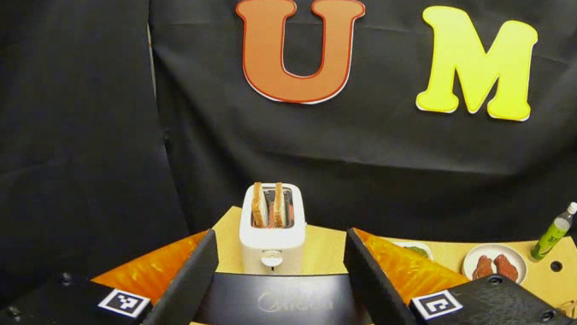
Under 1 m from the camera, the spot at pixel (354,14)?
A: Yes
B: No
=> A: Yes
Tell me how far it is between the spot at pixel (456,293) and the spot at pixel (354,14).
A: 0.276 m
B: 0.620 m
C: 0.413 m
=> B: 0.620 m
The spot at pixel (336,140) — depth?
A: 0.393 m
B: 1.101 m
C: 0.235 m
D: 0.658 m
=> D: 0.658 m
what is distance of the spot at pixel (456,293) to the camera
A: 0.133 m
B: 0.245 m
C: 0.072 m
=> C: 0.072 m
